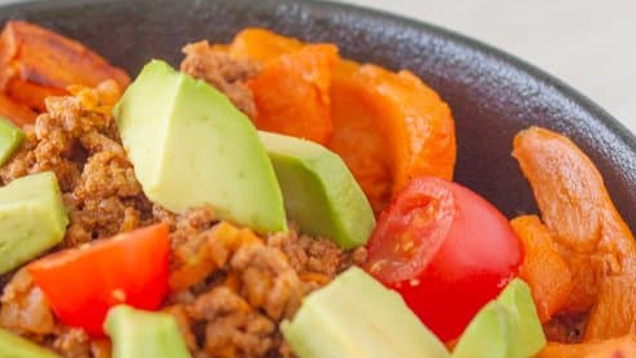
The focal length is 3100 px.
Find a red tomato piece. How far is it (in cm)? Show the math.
Pixel: (444, 252)
Opposite edges: (400, 190), (483, 305)
Span in pixels = √((483 − 400)² + (305 − 190)²) = 142 px
True span ≈ 2.4 cm
Depth = focal length × true span ÷ span in pixels = 3100 × 2.4 ÷ 142 = 52.4 cm
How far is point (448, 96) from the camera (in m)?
0.563
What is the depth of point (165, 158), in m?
0.511
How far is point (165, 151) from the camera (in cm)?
51.1
